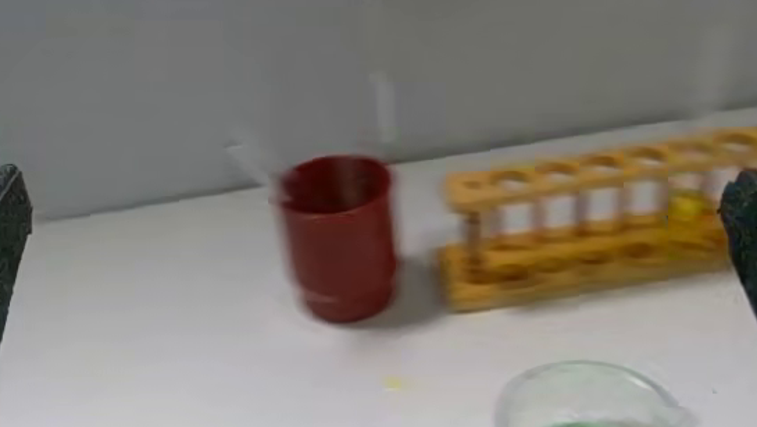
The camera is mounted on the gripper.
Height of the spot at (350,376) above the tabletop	0 cm.
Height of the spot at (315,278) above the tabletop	3 cm.
